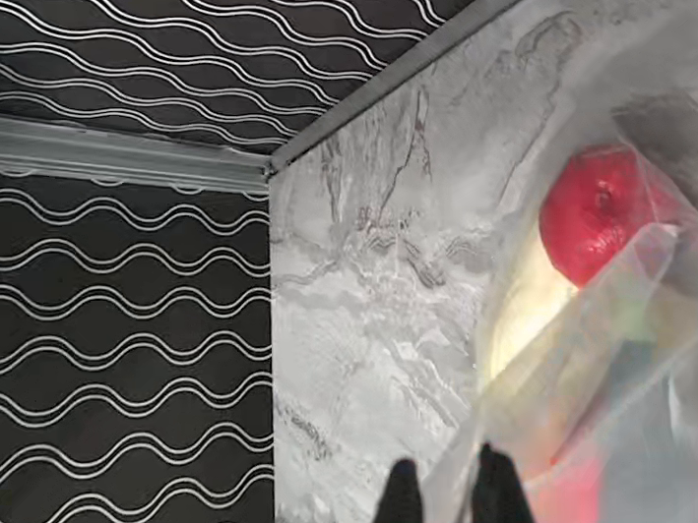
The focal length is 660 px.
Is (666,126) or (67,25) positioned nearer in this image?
(666,126)

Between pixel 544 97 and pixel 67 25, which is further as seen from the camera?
pixel 67 25

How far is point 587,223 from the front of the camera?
0.913 ft

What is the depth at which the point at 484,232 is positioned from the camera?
0.433 meters

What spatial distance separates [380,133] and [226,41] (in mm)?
142

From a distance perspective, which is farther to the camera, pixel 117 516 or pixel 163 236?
pixel 163 236

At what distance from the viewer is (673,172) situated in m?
0.314

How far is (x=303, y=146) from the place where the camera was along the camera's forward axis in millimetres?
697

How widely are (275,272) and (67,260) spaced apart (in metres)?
0.187

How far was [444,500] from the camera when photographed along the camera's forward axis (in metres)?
0.139

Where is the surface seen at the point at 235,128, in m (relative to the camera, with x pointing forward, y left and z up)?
(0.694, 0.113, 0.132)

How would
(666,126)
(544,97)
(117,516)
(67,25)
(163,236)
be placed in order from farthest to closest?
1. (163,236)
2. (117,516)
3. (67,25)
4. (544,97)
5. (666,126)

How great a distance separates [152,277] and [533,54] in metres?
0.456

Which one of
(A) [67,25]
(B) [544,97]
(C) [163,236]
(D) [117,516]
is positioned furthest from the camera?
(C) [163,236]

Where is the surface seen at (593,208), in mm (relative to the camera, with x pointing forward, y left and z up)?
(277, -106, 21)

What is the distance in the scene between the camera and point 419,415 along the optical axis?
0.487 metres

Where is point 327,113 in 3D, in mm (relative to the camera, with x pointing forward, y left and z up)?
(656, 20, 140)

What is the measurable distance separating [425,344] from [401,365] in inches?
1.29

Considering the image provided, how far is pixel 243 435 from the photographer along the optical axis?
2.377ft

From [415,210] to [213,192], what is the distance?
331mm

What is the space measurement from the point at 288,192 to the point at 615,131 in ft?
1.271

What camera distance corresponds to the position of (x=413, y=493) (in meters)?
0.091

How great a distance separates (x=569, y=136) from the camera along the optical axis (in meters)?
0.372
